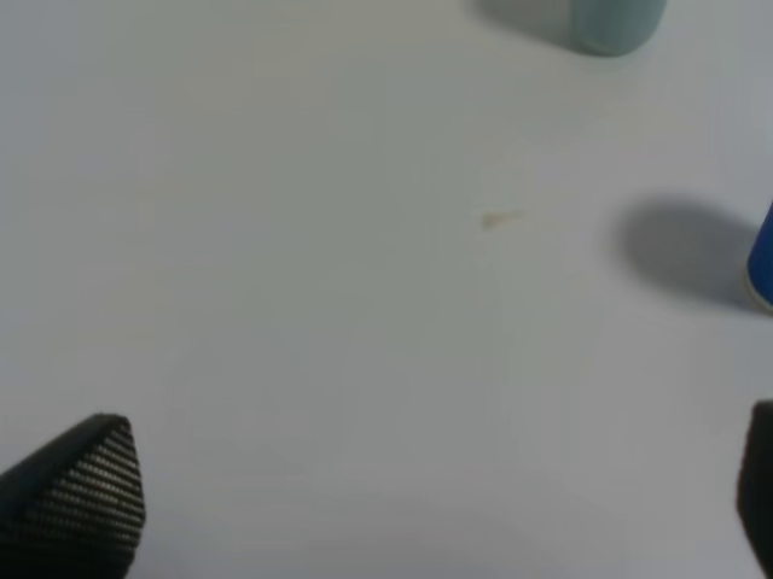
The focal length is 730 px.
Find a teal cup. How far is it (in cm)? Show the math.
Location: (608, 27)
Endpoints: (573, 27), (656, 27)
Span in pixels = 656 - 573 = 83 px
Actual span ≈ 5.5 cm
Distance = focal length · actual span / span in pixels = 730 · 5.5 / 83 = 48.4 cm
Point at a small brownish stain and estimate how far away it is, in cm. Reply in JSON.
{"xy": [492, 220], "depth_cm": 44.4}
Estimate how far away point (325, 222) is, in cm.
44.8
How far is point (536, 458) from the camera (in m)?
0.355
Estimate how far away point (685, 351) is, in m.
0.387
